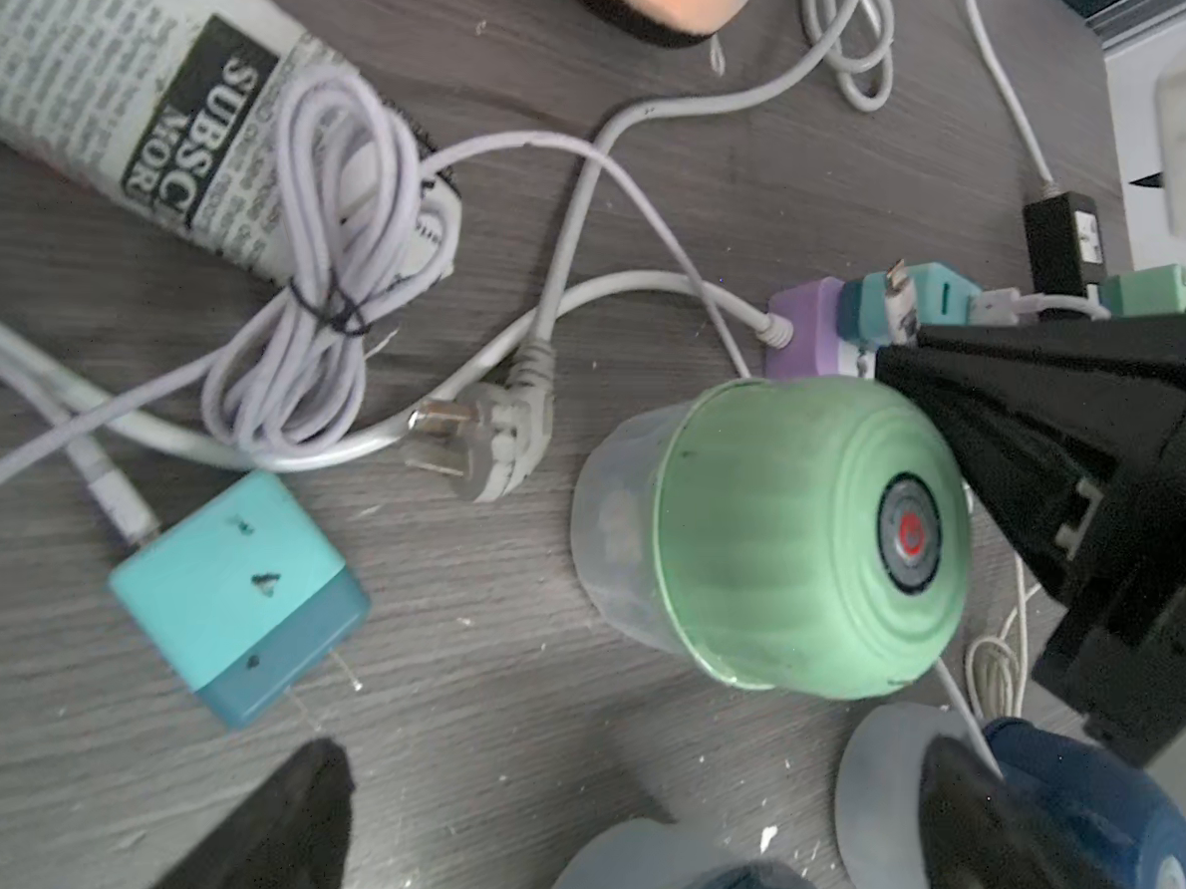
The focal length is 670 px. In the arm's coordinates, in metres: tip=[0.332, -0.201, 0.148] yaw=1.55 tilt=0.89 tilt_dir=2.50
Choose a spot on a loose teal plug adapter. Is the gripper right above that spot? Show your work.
Loose teal plug adapter: pixel (241, 592)
Spot straight below the gripper: (365, 668)
Gap right in the image ≈ -0.037 m
Gap up in the image ≈ 0.022 m
Image right, in the arm's axes = (cos(yaw), sin(yaw)) = (cos(1.55), sin(1.55)) = (0.021, 1.000)
Image up, in the arm's axes = (-sin(yaw), cos(yaw)) = (-1.000, 0.021)
Move = gap right × image right + gap up × image up = -0.037 × (0.021, 1.000) + 0.022 × (-1.000, 0.021) = (-0.023, -0.037) m
New position = tip + move = (0.332, -0.201) + (-0.023, -0.037) = (0.309, -0.238) m
Distance to move = √((-0.023)² + (-0.037)²) = 0.044 m
Lined up (within 0.02 m)? 0.044 ≥ 0.02, so no
